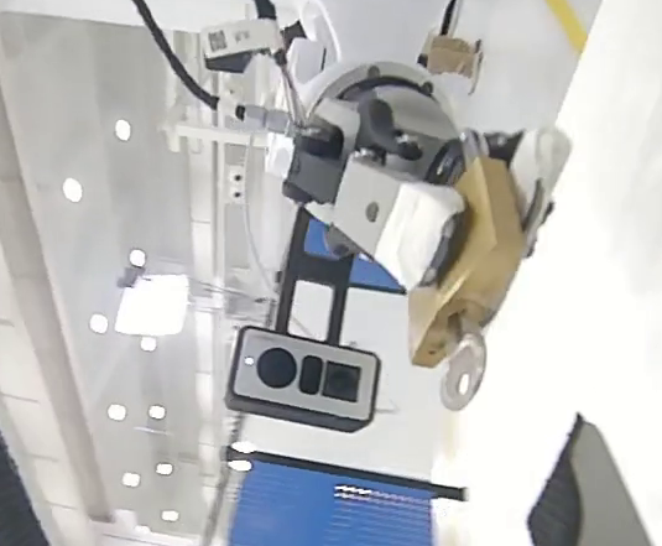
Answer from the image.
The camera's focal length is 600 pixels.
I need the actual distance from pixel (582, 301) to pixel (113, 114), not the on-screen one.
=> ~498.4 cm
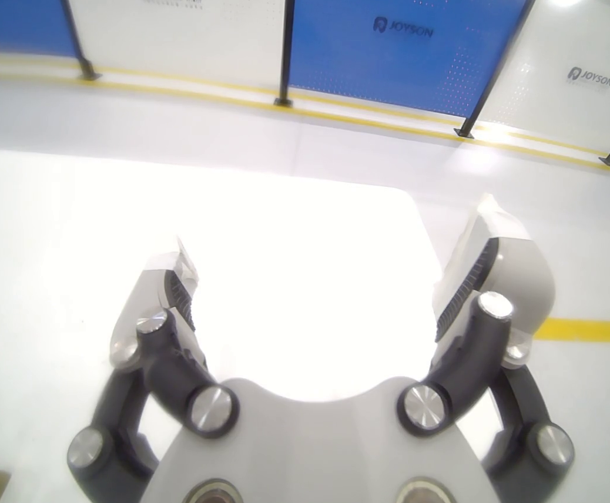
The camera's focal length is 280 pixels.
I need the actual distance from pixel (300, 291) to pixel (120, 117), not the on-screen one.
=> ~193.9 cm
